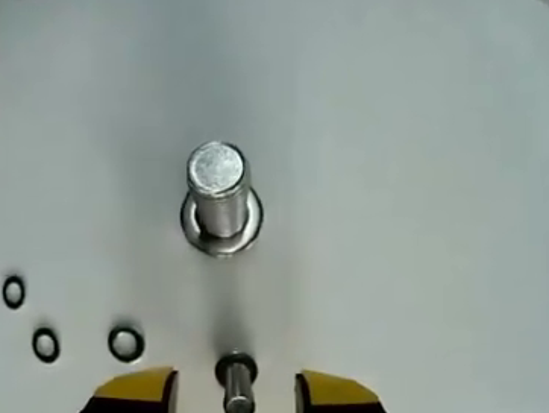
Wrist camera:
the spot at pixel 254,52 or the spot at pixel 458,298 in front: The spot at pixel 458,298
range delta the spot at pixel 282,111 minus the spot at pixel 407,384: 1.5 in
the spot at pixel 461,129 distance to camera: 7.7 in
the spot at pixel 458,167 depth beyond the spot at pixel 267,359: 1.9 in
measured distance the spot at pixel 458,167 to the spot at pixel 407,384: 5.3 in
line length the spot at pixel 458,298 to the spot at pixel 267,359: 4.5 in
